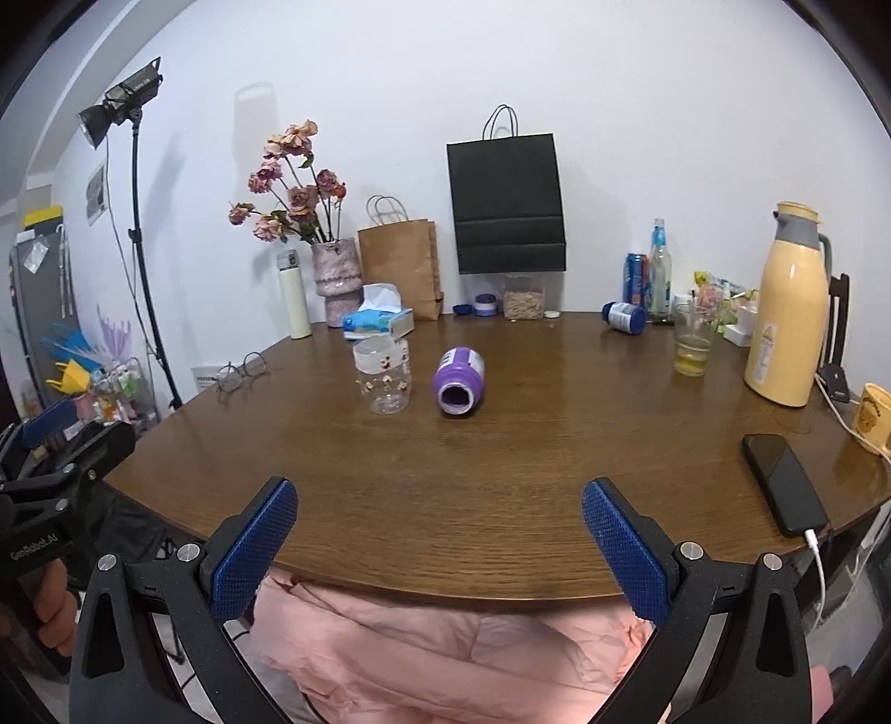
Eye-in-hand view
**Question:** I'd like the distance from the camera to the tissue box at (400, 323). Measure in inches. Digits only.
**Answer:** 29.4

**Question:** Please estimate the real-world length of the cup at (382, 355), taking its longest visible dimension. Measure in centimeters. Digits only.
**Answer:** 10.8

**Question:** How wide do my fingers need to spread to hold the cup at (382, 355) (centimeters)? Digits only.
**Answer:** 6.7

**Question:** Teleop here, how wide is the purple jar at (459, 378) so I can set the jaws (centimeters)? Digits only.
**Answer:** 6.1

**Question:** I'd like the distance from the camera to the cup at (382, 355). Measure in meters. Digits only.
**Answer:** 0.408

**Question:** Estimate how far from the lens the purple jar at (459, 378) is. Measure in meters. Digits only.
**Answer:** 0.407

